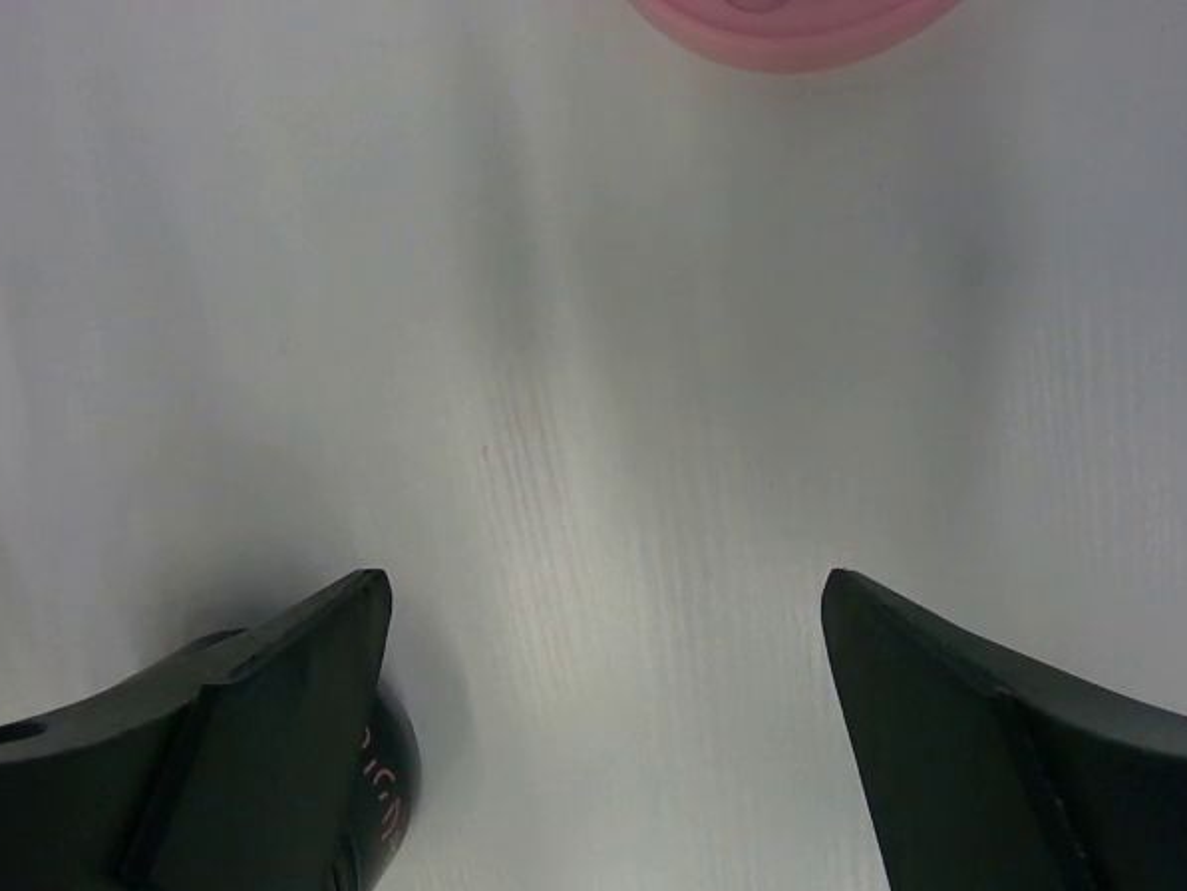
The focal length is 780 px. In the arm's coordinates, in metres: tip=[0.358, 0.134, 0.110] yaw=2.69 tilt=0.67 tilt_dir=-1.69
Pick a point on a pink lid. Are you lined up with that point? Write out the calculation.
Pink lid: pixel (752, 34)
Spot straight below the gripper: (688, 474)
Offset right in the picture ≈ 0.018 m
Offset up in the picture ≈ 0.118 m
Picture right, in the arm's axes = (cos(yaw), sin(yaw)) = (cos(2.69), sin(2.69)) = (-0.900, 0.436)
Picture up, in the arm's axes = (-sin(yaw), cos(yaw)) = (-0.436, -0.900)
Move = offset right · picture right + offset up · picture up = 0.018 · (-0.900, 0.436) + 0.118 · (-0.436, -0.900) = (-0.068, -0.098) m
Target = tip + move = (0.358, 0.134) + (-0.068, -0.098) = (0.290, 0.036) m
Length of the move = √((-0.068)² + (-0.098)²) = 0.119 m
Lined up (within 0.02 m)? 0.119 ≥ 0.02, so no
